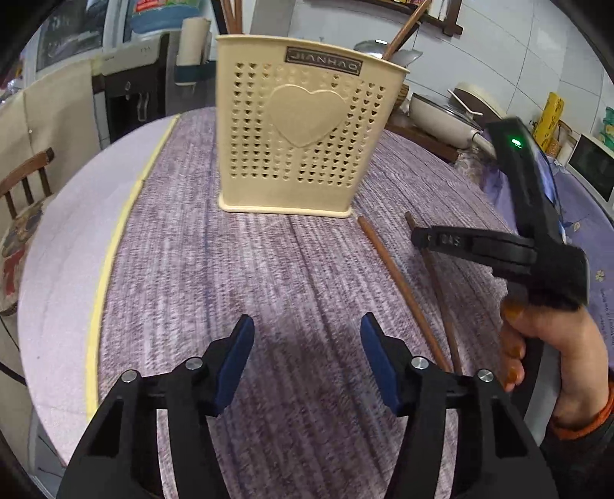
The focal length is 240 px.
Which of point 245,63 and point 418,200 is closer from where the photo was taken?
point 245,63

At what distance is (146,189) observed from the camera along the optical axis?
0.698 feet

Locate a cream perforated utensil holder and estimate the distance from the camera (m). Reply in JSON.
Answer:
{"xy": [303, 138], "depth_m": 0.164}

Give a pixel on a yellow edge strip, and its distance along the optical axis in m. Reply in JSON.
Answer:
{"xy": [115, 245], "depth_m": 0.157}

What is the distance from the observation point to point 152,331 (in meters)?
0.123

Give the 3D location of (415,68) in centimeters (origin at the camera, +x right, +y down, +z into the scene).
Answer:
(50.8, -89.4, 75.1)

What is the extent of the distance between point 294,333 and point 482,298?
0.654ft

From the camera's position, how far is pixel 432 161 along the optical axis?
44.7cm

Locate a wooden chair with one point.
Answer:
[23, 199]

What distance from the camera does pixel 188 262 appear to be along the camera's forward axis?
0.539 ft

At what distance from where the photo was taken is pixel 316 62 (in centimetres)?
11.7

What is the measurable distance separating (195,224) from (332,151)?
0.439 ft

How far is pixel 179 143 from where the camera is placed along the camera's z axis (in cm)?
29.4

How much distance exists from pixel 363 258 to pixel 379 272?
1.8cm

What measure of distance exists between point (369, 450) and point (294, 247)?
0.525 ft

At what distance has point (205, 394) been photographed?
60 mm

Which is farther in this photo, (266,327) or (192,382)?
(266,327)

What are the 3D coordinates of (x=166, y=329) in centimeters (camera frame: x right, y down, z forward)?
(-9.0, 4.6, 12.6)

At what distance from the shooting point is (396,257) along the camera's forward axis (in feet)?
0.689

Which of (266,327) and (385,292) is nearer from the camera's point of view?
(266,327)
